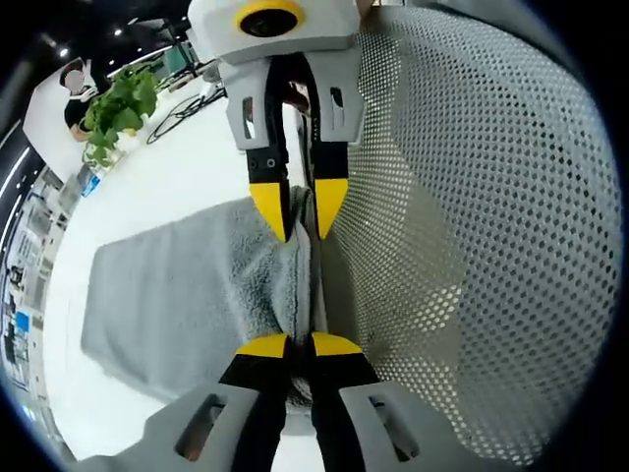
Question: How far back from the lens is the point at (x=307, y=315)? Report lengths in cm.
Answer: That's 11.8 cm.

Question: Is the point at (x=235, y=78) set back farther from the camera than the point at (x=194, y=261)?
Answer: No.

Question: Need depth of the point at (x=182, y=282) from the camera. Report lengths in cm.
Answer: Somewhere near 15.7 cm.

Question: Find the distance between the point at (x=322, y=335) and the camera. Report lengths in cm.
Answer: Roughly 10.4 cm.

Question: Estimate how far the point at (x=350, y=343) lies from the point at (x=322, y=335) in the physical scene. Report lengths in cm.
Answer: It's about 1.8 cm.

Question: Measure the straight-line distance from the point at (x=194, y=261) to the point at (x=307, y=315). Report lengths in cm.
Answer: 11.4 cm

Question: How far is the point at (x=313, y=341) from where the picture was taken? Report lengths in cm.
Answer: Roughly 9.7 cm.

